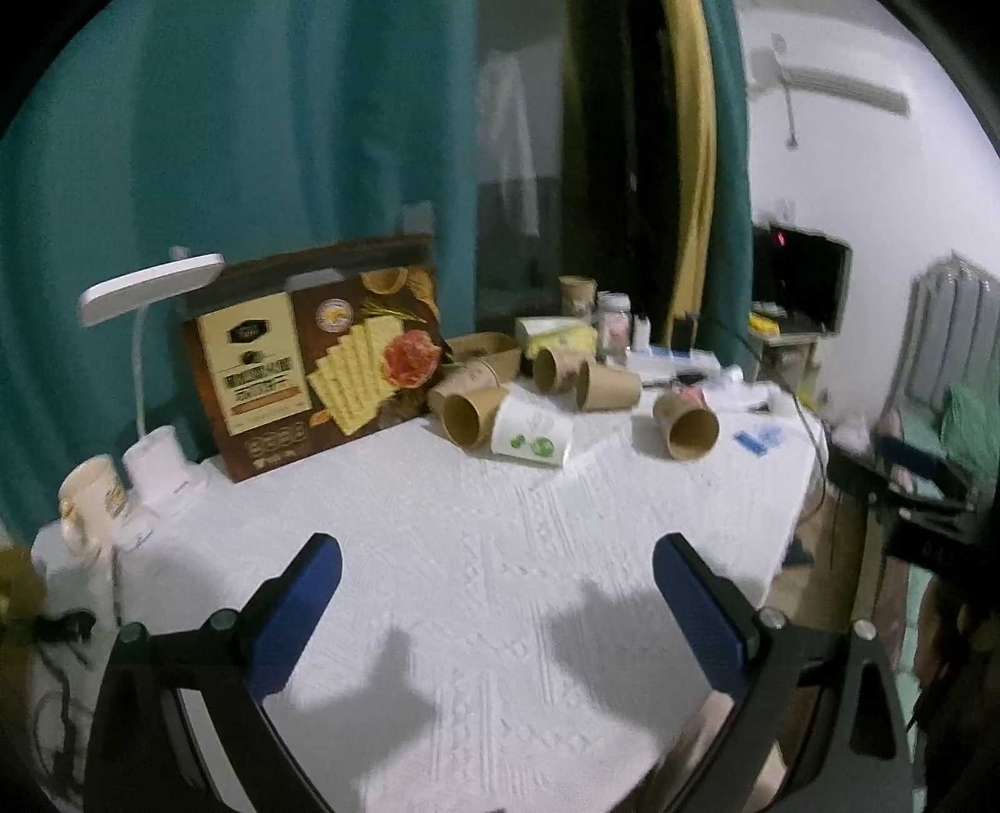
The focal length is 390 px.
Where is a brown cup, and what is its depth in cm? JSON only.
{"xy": [602, 388], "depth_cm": 51.0}
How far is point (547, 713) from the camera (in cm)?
19.8
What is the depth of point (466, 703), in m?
0.21
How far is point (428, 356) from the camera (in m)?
0.52
